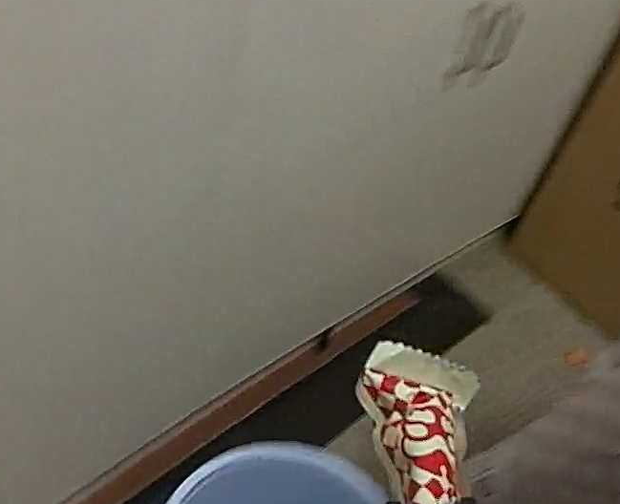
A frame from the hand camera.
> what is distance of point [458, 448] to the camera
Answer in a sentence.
Along the camera's viewing axis, point [458, 448] is 128 millimetres out.
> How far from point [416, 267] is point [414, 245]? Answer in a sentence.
A string stretched from point [414, 245] to point [416, 267] would measure 90 millimetres.
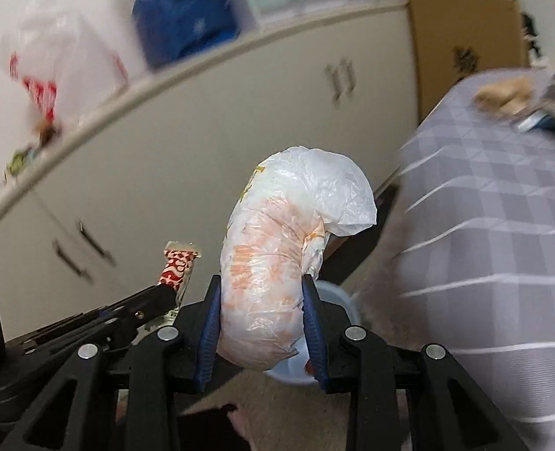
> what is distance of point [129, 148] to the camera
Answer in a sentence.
Along the camera's viewing axis, point [129, 148] is 433 millimetres out.
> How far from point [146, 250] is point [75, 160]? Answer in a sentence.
A string stretched from point [75, 160] to point [146, 250] would measure 254 millimetres.
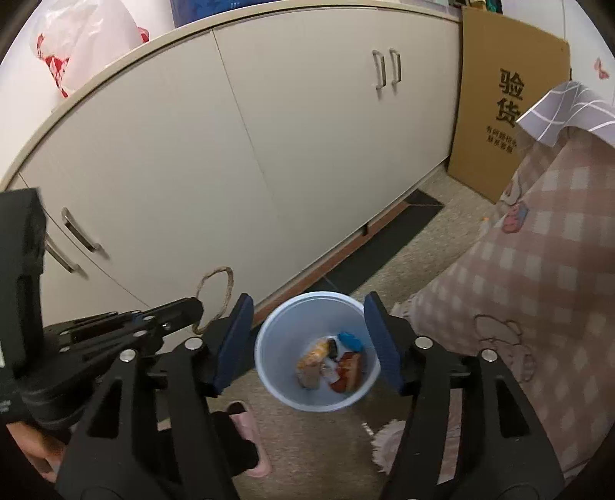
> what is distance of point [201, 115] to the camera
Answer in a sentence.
Along the camera's viewing axis, point [201, 115] is 312 millimetres out.
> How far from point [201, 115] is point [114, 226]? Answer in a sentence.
A string stretched from point [114, 226] to point [201, 115] would measure 241 millimetres.
